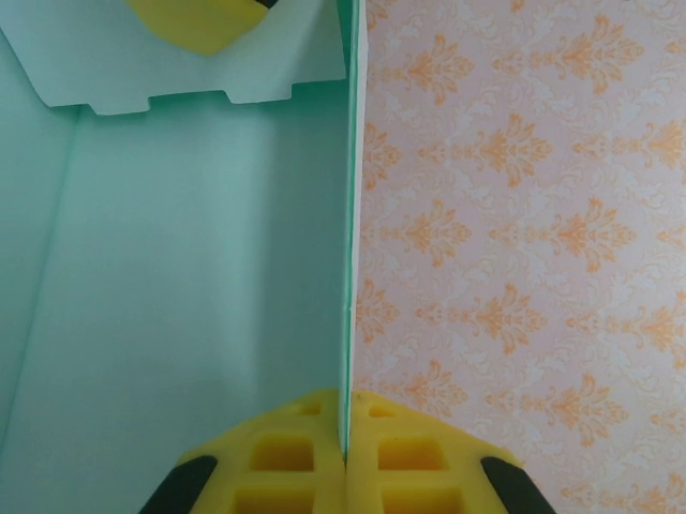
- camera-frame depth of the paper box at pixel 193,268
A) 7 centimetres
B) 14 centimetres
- B) 14 centimetres
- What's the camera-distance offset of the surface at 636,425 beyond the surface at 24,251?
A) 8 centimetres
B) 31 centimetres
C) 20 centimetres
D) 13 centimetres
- C) 20 centimetres
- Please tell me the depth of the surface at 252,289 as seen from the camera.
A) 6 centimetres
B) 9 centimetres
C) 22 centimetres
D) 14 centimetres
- D) 14 centimetres
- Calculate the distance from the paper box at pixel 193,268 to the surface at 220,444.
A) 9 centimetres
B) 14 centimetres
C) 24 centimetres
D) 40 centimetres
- A) 9 centimetres
